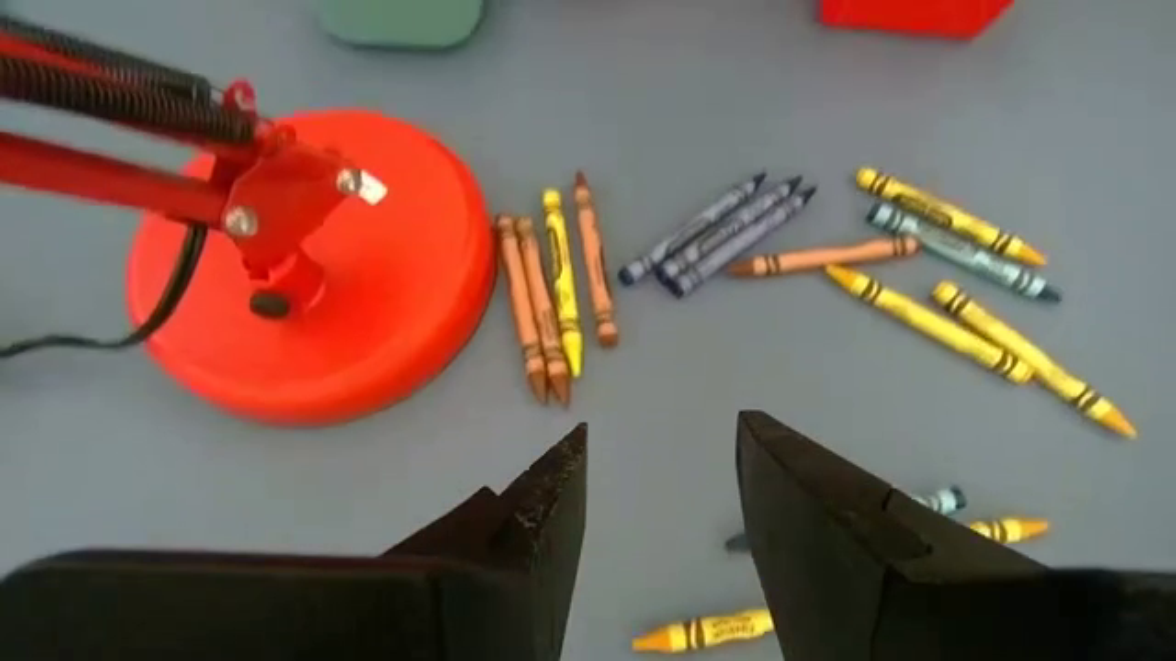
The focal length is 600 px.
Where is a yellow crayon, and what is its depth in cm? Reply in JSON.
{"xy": [941, 329], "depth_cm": 25.1}
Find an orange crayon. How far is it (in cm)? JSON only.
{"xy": [884, 248], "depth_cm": 26.8}
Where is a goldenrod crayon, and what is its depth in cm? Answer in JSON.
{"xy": [915, 201], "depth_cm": 28.1}
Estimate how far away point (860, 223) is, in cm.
28.2
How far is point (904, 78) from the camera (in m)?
0.33
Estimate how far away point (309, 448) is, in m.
0.23
